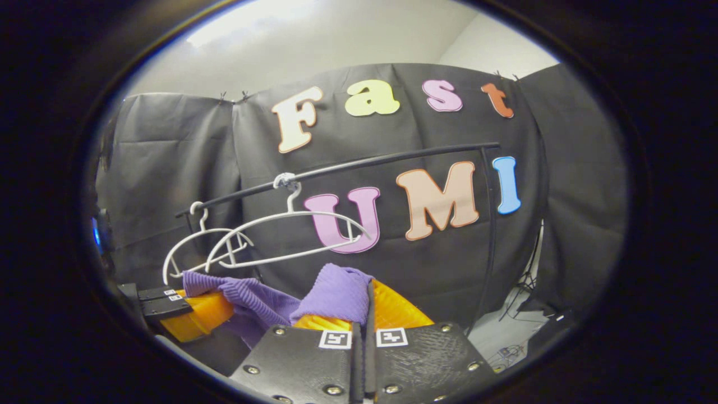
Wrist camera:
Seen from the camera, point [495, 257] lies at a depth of 65.4 cm.
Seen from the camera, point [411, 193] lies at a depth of 64.5 cm.
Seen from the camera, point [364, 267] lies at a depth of 71.6 cm.
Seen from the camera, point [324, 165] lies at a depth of 70.3 cm.
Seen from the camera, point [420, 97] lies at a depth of 64.7 cm.
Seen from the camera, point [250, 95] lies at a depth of 68.9 cm.
